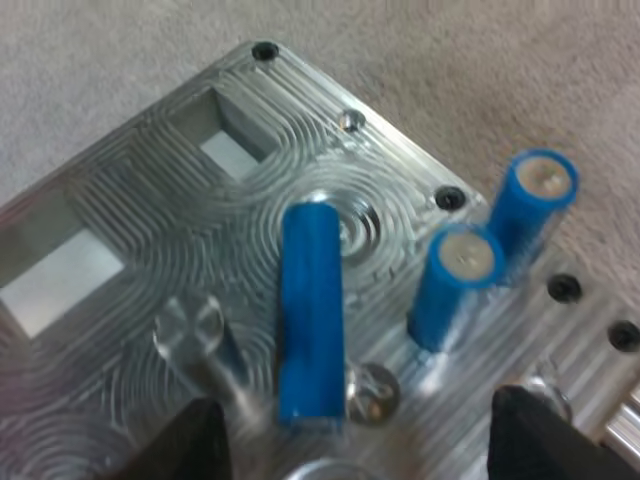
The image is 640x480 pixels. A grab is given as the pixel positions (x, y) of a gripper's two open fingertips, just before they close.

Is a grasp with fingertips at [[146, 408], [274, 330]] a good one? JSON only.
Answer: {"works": true}

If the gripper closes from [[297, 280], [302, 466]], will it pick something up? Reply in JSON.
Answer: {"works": false, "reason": "slips"}

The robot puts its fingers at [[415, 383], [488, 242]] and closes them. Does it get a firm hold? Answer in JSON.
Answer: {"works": false, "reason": "blocked"}

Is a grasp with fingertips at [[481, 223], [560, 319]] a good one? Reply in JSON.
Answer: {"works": false, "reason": "slips"}

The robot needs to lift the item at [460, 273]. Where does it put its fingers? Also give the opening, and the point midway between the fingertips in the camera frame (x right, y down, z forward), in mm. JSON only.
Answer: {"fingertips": [[342, 290], [549, 352]], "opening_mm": 58, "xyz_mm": [31, 19, 170]}

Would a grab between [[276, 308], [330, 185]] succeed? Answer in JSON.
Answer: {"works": false, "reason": "finger_hits_object"}

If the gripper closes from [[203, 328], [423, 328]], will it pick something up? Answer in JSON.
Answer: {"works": false, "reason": "blocked"}

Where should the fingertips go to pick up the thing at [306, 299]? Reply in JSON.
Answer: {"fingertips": [[287, 195], [323, 469]]}

